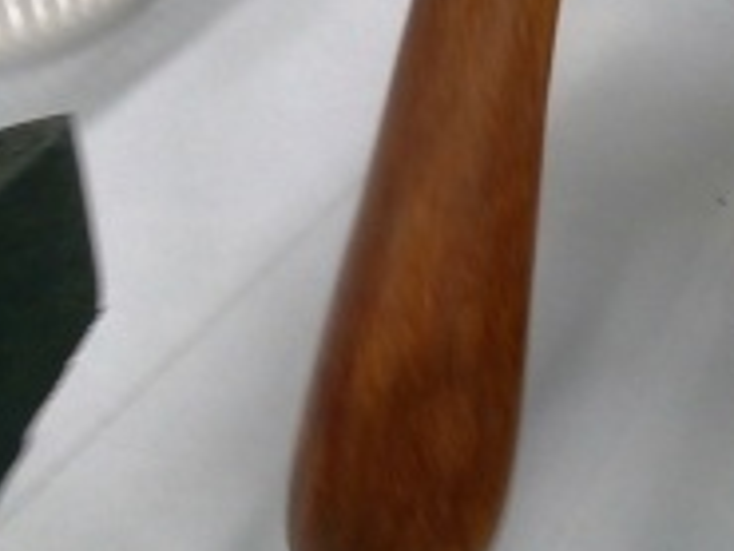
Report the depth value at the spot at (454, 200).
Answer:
Roughly 10.9 cm.
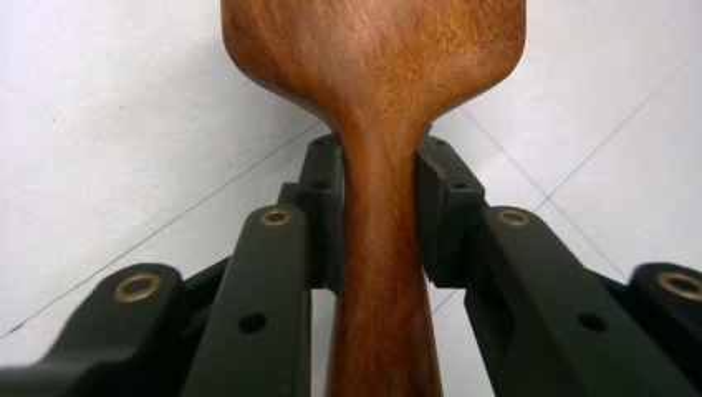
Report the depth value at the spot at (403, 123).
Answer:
Roughly 10.0 cm.
